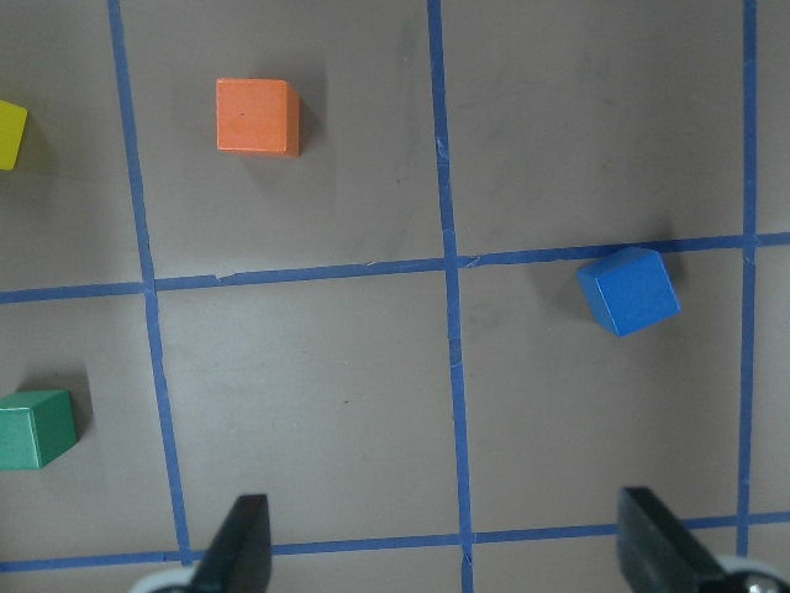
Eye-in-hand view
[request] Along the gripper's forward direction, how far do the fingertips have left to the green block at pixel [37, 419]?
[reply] 27.4 cm
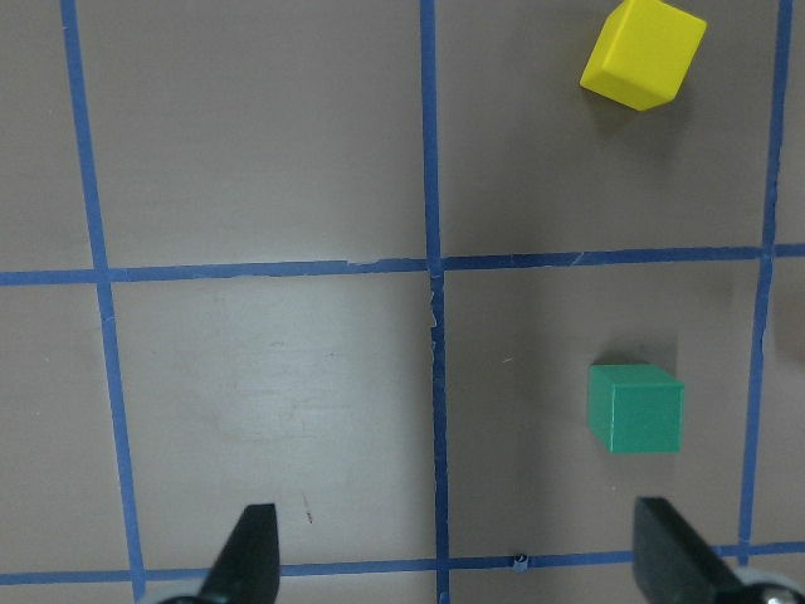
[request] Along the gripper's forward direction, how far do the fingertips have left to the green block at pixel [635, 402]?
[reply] 22.9 cm
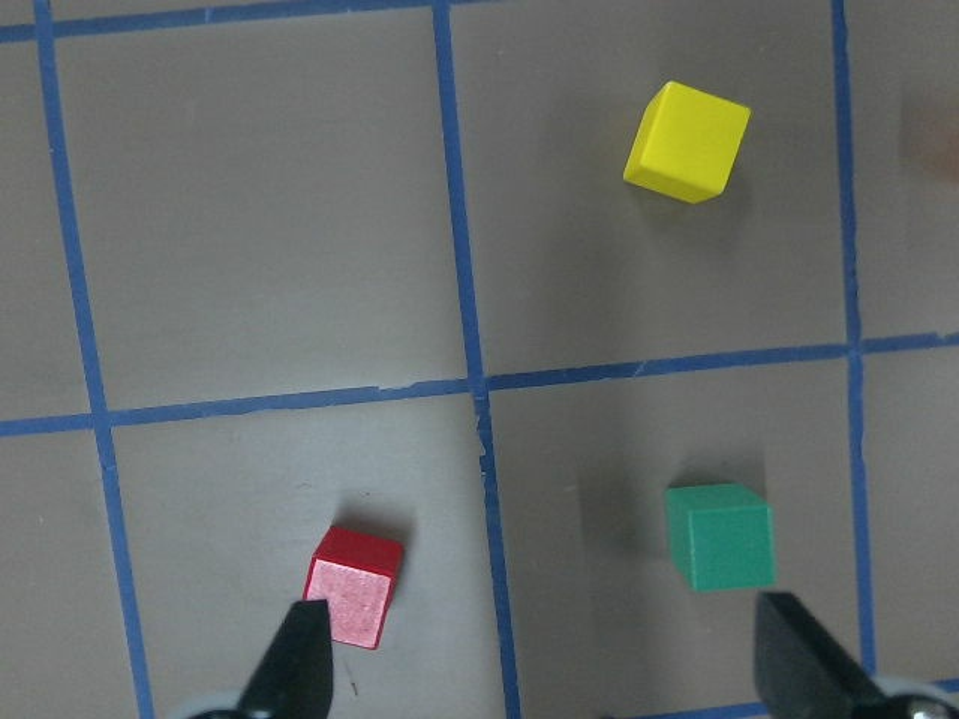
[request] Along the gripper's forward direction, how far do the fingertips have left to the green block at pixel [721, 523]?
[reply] 22.5 cm
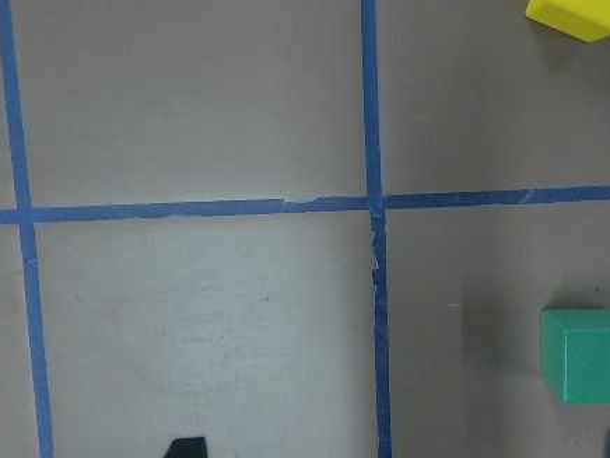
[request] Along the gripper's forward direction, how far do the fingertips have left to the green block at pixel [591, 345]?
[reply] 24.5 cm
